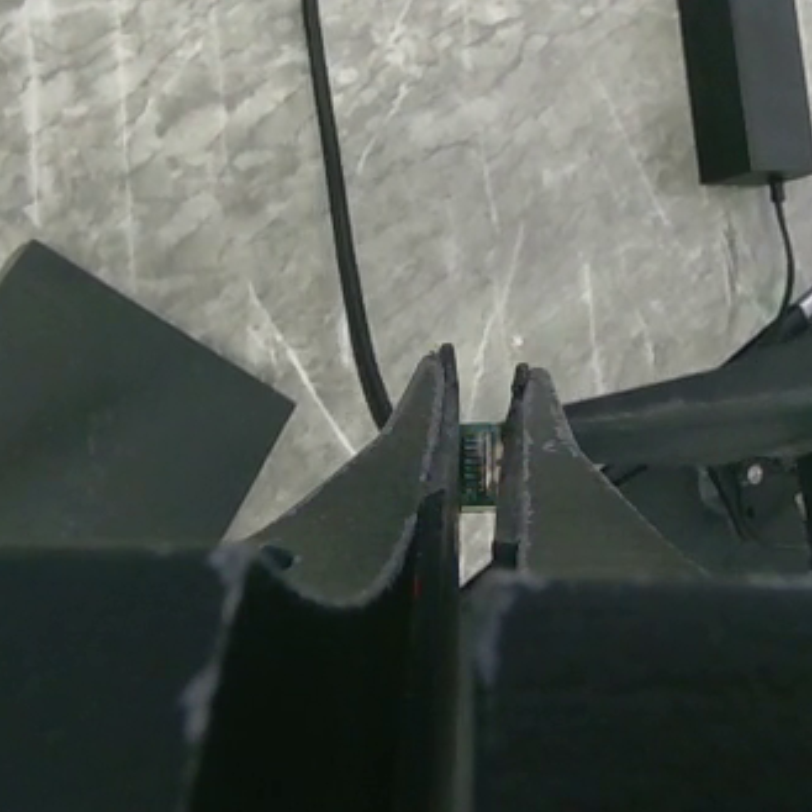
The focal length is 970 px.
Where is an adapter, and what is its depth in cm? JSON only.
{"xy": [746, 80], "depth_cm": 48.7}
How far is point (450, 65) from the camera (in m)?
0.419
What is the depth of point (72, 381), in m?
0.288
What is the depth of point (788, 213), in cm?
55.6
